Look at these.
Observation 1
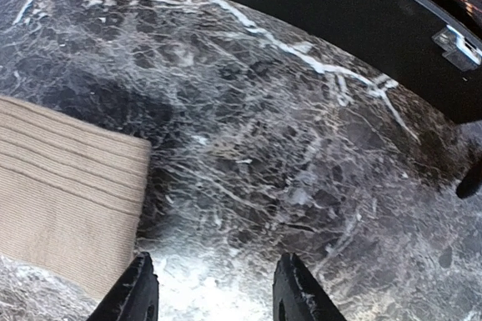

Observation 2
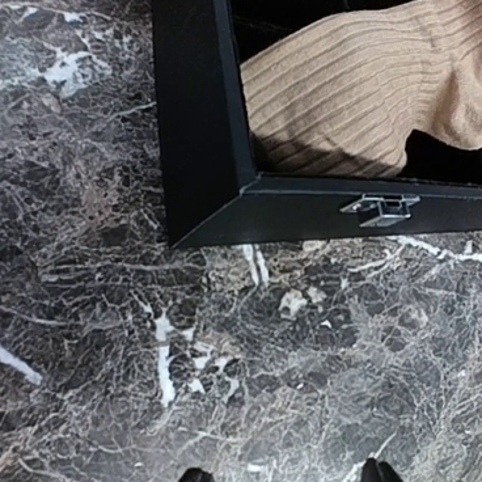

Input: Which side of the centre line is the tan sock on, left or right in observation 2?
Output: right
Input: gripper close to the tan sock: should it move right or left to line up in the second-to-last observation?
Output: left
